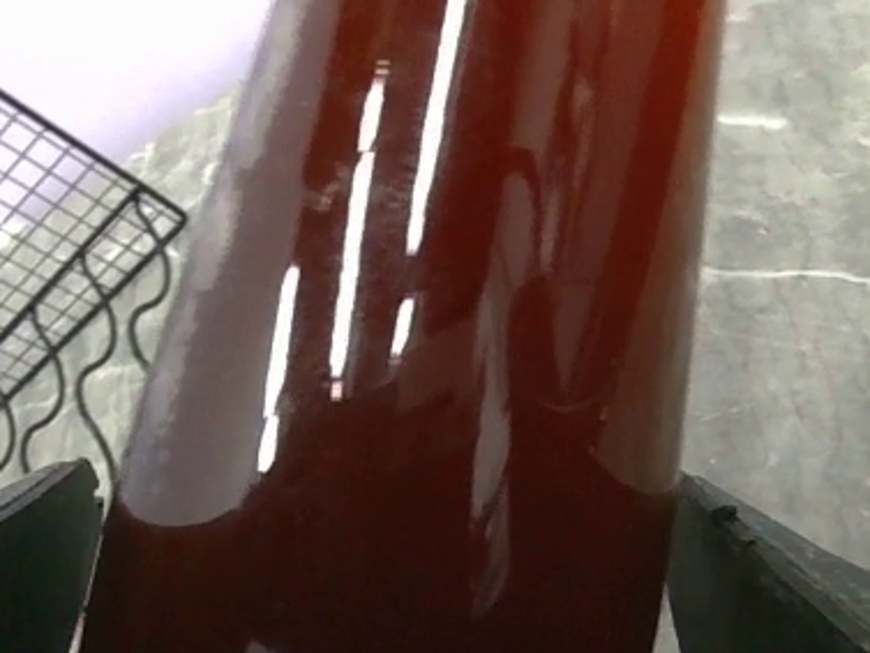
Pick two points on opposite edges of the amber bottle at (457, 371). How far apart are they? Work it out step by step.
Physical span ≈ 6.1 cm
Opposite edges: (165, 335), (683, 399)
Apparent span = √((683 - 165)² + (399 - 335)²) = 522 px
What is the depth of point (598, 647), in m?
0.110
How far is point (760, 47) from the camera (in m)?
0.270
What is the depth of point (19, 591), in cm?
12.1
